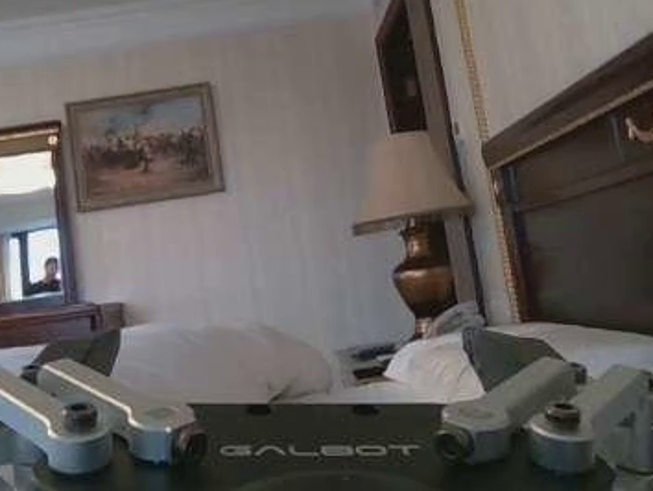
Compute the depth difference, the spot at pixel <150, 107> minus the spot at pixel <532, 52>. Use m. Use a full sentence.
The extra depth of the spot at pixel <150, 107> over the spot at pixel <532, 52> is 1.94m.
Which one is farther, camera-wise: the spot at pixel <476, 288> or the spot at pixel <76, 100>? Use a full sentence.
Of the spot at pixel <476, 288> and the spot at pixel <76, 100>, the one sitting further away is the spot at pixel <76, 100>.
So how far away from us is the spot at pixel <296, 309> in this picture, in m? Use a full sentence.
The photo places the spot at pixel <296, 309> at a depth of 3.79m.
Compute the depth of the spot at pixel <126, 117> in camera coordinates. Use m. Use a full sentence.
From the viewpoint of this photo, the spot at pixel <126, 117> is 3.77m away.
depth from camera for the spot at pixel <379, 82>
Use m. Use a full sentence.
The spot at pixel <379, 82> has a depth from the camera of 3.87m.
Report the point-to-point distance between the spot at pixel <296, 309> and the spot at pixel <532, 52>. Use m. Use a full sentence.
The 3D distance between the spot at pixel <296, 309> and the spot at pixel <532, 52> comes to 2.22m.
